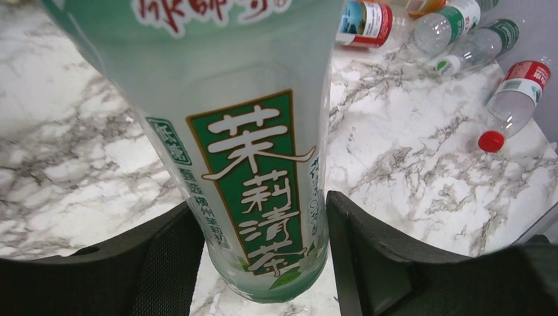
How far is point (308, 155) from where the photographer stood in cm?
7.4

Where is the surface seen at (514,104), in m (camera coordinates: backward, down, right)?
(-0.457, -0.093, 0.376)

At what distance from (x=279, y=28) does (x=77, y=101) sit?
0.365 m

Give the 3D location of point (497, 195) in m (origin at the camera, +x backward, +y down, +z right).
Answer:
(-0.463, 0.055, 0.353)

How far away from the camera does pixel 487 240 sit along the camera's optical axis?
43.4 centimetres

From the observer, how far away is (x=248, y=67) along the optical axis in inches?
2.07

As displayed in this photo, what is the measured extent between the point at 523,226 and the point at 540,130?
8.25 inches

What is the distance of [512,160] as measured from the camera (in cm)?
49.3

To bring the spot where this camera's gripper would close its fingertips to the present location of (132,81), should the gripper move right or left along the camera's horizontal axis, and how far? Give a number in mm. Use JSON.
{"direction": "left", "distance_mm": 20}

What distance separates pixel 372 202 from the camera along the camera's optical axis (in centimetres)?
39.6

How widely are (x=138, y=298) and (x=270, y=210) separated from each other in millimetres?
41

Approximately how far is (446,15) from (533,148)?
0.297 meters

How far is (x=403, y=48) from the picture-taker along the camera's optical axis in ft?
1.607

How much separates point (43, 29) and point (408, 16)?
1.790ft

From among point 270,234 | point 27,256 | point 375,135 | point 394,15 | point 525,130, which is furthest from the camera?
point 525,130

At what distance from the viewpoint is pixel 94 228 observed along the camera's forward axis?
0.975ft

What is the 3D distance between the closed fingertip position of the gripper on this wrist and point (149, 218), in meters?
0.220

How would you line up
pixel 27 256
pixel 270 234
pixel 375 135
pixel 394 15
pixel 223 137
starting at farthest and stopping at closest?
pixel 394 15 > pixel 375 135 > pixel 27 256 > pixel 270 234 > pixel 223 137

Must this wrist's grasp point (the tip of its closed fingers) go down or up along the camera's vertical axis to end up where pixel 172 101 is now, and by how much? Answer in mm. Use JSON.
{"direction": "up", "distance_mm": 30}

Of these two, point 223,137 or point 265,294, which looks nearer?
point 223,137

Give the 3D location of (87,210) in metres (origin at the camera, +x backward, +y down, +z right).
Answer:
(-0.299, 0.052, -0.206)

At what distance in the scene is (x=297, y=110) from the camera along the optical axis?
0.062 metres

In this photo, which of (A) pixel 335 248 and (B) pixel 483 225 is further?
(B) pixel 483 225

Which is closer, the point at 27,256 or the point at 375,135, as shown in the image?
the point at 27,256

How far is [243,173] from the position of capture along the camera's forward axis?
2.81 inches

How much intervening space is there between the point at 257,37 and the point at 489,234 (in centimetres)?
52.6

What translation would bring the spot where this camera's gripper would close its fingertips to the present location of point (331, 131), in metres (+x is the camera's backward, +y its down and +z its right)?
(-0.259, -0.062, 0.079)
